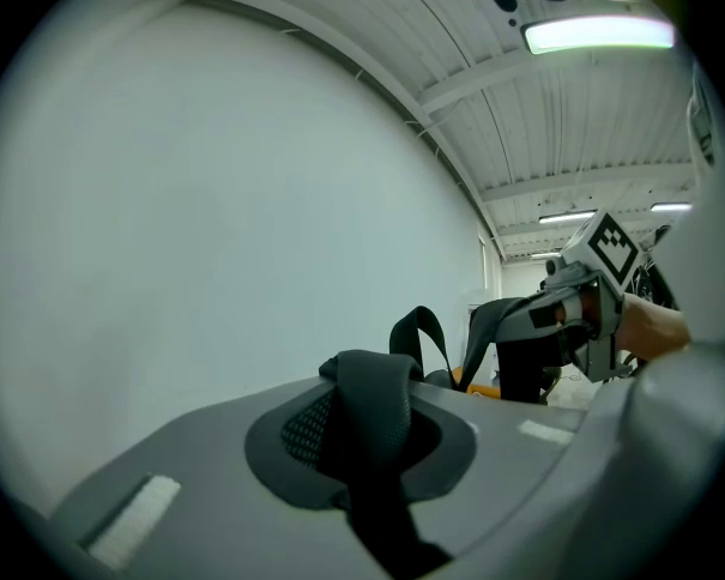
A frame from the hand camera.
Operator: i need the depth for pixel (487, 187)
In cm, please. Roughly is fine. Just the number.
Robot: 228
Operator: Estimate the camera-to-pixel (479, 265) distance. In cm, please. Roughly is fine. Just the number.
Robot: 268
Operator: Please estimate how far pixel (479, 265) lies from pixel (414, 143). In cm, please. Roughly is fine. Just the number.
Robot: 220
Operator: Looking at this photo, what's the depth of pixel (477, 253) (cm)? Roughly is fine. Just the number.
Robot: 261
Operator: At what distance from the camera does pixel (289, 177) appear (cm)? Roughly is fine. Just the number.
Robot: 57
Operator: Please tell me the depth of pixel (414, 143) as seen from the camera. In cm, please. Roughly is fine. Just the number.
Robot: 134
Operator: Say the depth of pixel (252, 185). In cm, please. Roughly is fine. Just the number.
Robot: 48
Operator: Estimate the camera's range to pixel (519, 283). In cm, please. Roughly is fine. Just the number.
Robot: 493
